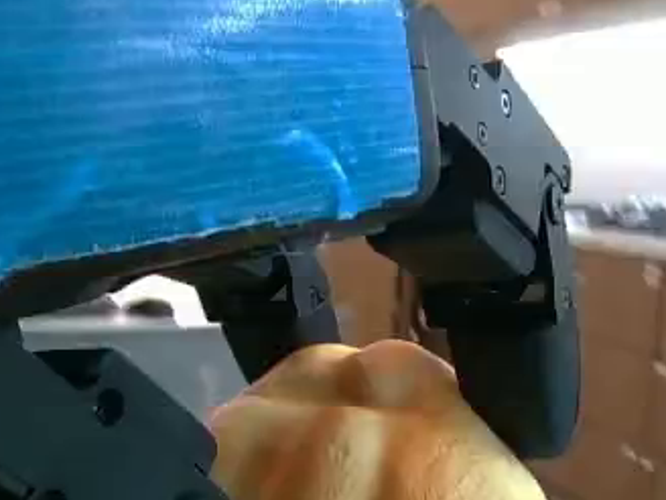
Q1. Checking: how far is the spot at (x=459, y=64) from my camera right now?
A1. 12.3 cm

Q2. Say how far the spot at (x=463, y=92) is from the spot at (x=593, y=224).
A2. 273.3 cm

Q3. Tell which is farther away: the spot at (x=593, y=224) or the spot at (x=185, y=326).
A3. the spot at (x=593, y=224)

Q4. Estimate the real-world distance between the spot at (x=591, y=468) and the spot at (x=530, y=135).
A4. 243.9 cm

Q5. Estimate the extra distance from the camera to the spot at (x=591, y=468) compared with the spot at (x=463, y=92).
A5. 223.0 cm

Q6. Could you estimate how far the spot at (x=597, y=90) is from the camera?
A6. 279.3 cm

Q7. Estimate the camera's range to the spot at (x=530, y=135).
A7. 14.3 cm

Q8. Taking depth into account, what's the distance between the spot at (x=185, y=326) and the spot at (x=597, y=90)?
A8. 223.4 cm

